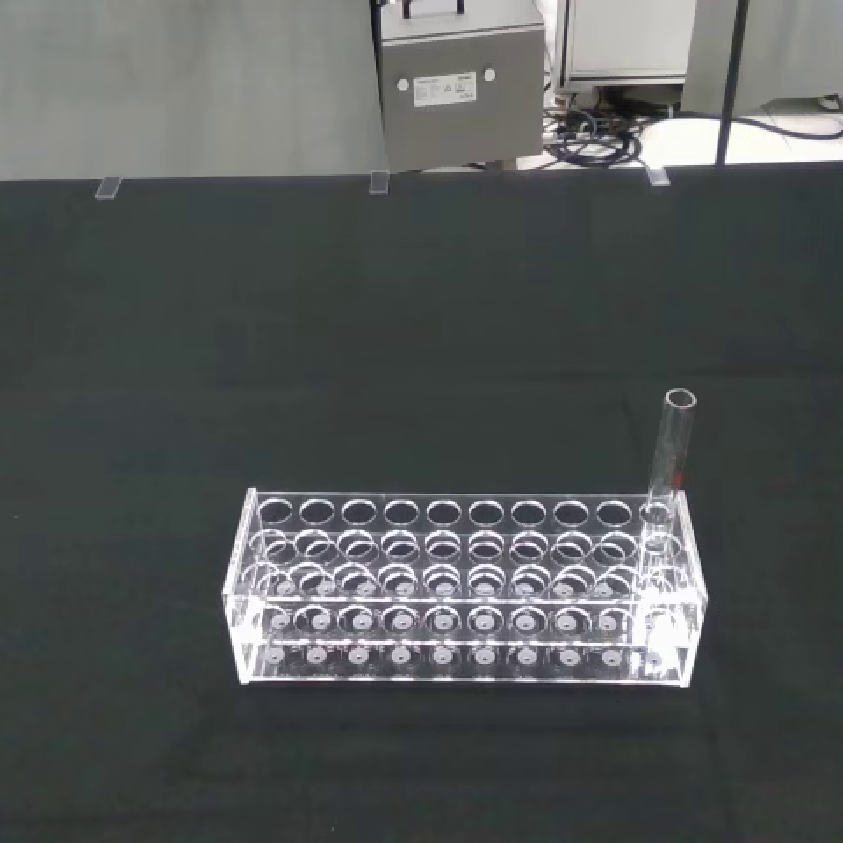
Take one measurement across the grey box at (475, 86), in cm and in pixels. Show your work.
True size ~ 28.9 cm
Edges: (381, 86), (541, 86)
Apparent size = 541 - 381 = 160 px
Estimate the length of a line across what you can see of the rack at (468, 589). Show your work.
True size ~ 25.0 cm
Edges: (227, 567), (695, 538)
Apparent size = sqrt((695 - 227)**2 + (567 - 538)**2) = 469 px
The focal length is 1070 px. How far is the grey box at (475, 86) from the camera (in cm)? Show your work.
Distance from the camera = focal length * true size / apparent size = 1070 * 28.9 / 160 = 193.3 cm
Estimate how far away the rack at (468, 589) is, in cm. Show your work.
Distance from the camera = focal length * true size / apparent size = 1070 * 25.0 / 469 = 57.0 cm
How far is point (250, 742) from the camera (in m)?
0.571
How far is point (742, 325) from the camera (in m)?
0.854
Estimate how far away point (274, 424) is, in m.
0.765
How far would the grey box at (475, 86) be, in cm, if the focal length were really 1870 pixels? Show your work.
Distance from the camera = focal length * true size / apparent size = 1870 * 28.9 / 160 = 337.8 cm
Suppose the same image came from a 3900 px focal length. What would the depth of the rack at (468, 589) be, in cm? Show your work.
Distance from the camera = focal length * true size / apparent size = 3900 * 25.0 / 469 = 207.9 cm
